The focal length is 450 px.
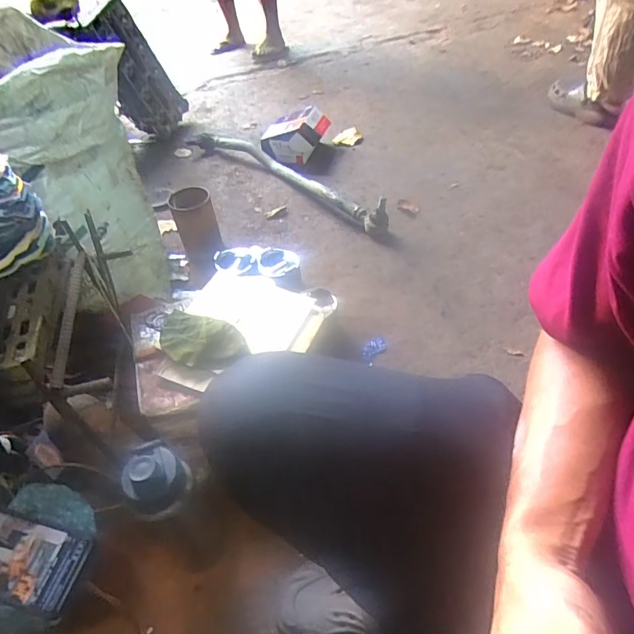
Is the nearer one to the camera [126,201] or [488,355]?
[488,355]

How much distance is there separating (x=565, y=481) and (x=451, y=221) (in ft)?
3.074

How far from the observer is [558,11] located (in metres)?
2.137

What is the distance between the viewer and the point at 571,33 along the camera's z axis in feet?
6.347

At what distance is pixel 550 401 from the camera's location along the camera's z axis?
361 millimetres

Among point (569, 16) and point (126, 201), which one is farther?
point (569, 16)

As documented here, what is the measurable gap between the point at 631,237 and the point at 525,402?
0.187m

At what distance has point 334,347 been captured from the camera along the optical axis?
2.934 feet

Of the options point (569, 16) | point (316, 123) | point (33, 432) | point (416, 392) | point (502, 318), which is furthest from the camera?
point (569, 16)

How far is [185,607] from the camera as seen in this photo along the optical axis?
0.627m

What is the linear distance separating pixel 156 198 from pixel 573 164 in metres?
1.249

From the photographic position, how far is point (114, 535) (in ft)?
2.181

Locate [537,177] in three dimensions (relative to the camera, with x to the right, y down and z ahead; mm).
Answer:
(635, -400, 1286)

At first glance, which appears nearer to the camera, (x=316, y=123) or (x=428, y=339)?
(x=428, y=339)

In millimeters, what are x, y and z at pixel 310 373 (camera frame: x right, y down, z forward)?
(-5, 45, 356)

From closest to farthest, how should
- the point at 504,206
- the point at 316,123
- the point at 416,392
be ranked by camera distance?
1. the point at 416,392
2. the point at 504,206
3. the point at 316,123

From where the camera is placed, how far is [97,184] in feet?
2.963

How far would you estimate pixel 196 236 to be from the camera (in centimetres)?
113.4

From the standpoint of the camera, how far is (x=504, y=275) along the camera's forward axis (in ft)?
3.385

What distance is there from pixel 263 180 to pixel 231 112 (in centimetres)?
56.7

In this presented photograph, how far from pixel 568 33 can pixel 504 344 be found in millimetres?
1828

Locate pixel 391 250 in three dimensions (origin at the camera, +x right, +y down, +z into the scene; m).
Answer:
(0.183, -0.162, 1.097)
